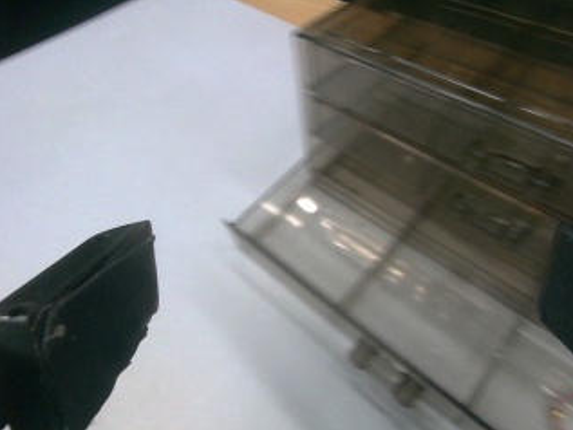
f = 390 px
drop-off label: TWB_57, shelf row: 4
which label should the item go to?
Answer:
TWB_57
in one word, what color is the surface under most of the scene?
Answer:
white
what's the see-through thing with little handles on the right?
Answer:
it's a clear plastic set of drawers.
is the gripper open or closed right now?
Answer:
it's open
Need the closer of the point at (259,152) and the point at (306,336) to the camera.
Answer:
the point at (306,336)
